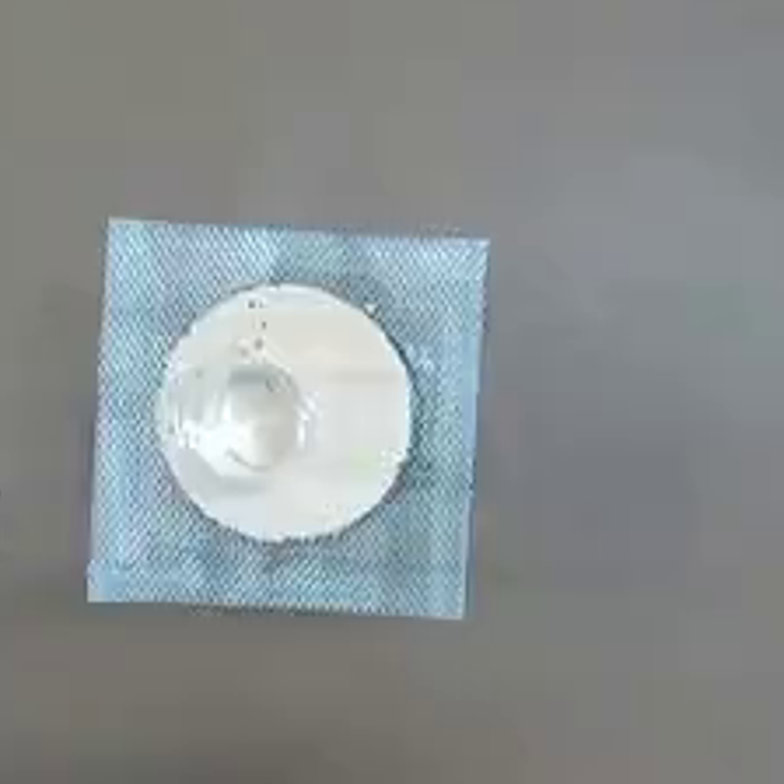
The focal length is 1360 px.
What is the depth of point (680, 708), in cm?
57.9
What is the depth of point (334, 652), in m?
0.582
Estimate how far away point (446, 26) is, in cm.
55.1
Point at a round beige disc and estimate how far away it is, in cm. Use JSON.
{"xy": [285, 404], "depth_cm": 43.8}
